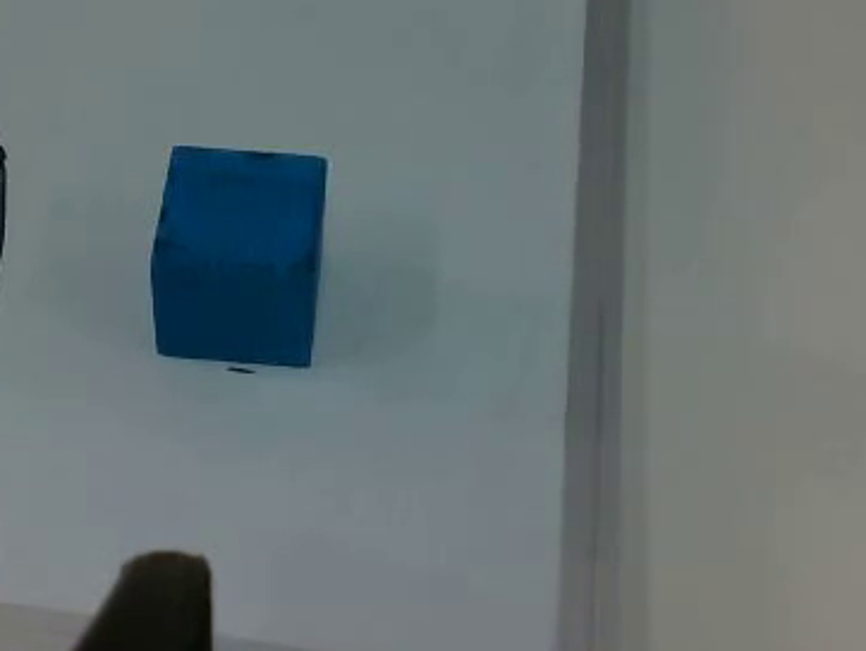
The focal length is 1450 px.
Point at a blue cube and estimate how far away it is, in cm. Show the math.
Position in the image: (242, 214)
Opposite edges: (228, 359), (244, 152)
Span in the image = sqrt((244 - 228)^2 + (359 - 152)^2) = 208 px
True span ≈ 6.6 cm
Depth = focal length * true span / span in the image = 1450 * 6.6 / 208 = 46.0 cm
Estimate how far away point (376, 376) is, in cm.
46.5
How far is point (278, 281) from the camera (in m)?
0.432
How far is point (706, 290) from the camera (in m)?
0.492
